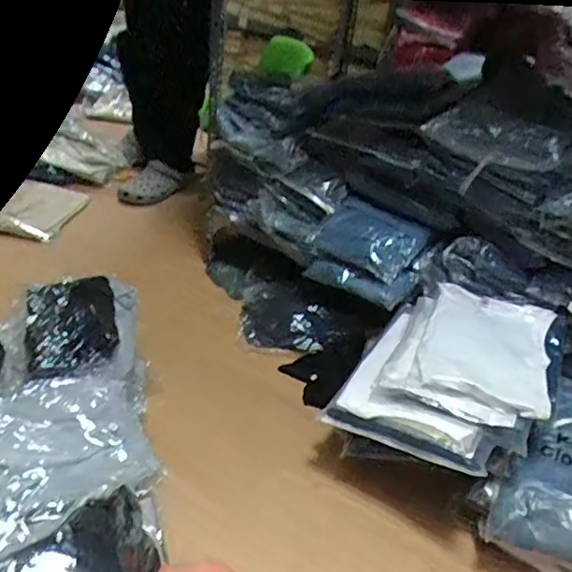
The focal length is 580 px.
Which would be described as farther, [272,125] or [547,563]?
[272,125]

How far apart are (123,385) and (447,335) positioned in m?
0.537

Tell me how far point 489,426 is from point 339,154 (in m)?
0.624

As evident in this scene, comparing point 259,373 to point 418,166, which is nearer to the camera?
point 418,166

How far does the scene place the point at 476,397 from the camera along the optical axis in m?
0.890

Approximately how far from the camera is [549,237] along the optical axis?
3.306 ft

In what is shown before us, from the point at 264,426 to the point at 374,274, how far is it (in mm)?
359

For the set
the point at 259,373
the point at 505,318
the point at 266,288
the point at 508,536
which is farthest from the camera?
the point at 266,288

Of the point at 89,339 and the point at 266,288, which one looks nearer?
the point at 89,339

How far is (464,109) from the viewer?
92.3cm

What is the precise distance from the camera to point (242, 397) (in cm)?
115.6

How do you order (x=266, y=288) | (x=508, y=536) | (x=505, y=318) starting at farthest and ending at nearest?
1. (x=266, y=288)
2. (x=505, y=318)
3. (x=508, y=536)

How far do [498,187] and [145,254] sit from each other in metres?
0.836

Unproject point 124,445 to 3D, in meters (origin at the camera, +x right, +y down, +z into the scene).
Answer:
(-0.232, 0.229, 0.838)

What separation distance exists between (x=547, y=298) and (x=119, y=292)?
77.7 centimetres

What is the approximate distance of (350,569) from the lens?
0.867 m

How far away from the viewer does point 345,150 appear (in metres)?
1.196

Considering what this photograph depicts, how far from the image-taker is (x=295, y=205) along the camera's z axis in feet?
4.167

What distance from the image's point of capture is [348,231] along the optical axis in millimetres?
1177

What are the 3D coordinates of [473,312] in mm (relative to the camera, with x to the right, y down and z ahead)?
(336, 48, 1044)

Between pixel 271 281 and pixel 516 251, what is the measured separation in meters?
0.538

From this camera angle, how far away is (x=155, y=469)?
33.29 inches

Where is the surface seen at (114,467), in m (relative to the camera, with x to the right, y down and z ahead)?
(-0.235, 0.249, 0.800)
